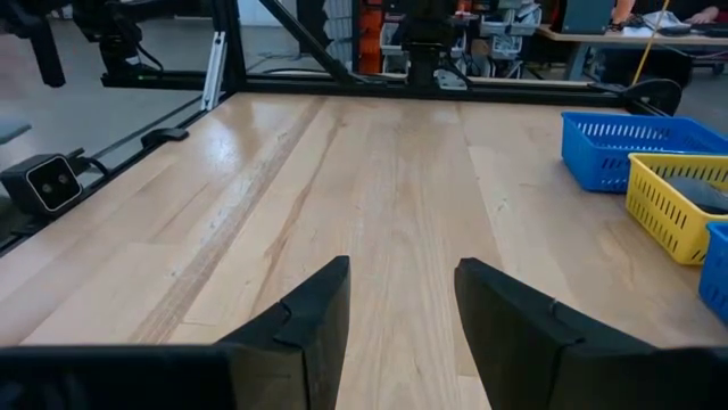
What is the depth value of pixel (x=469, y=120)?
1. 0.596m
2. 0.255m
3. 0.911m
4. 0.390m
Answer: 1
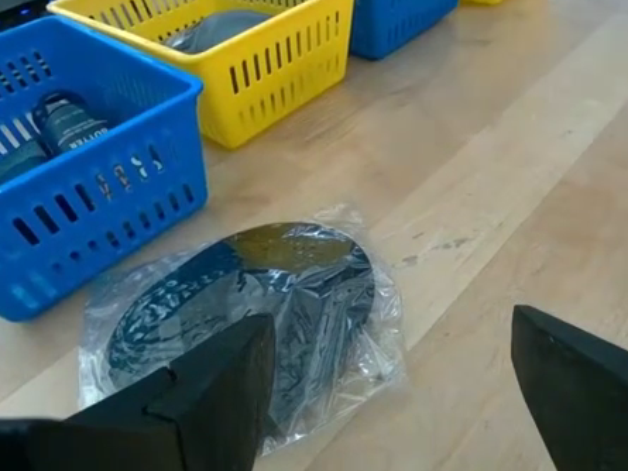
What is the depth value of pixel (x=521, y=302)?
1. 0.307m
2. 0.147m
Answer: 2
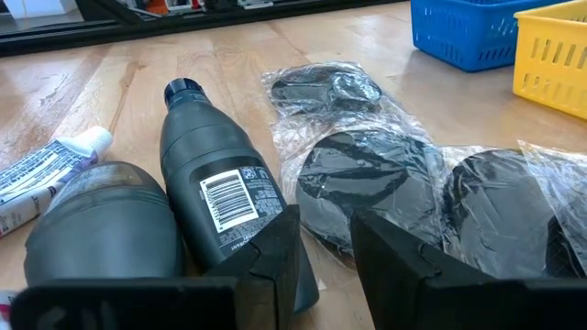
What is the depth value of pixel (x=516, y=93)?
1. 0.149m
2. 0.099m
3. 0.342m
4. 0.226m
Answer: 4
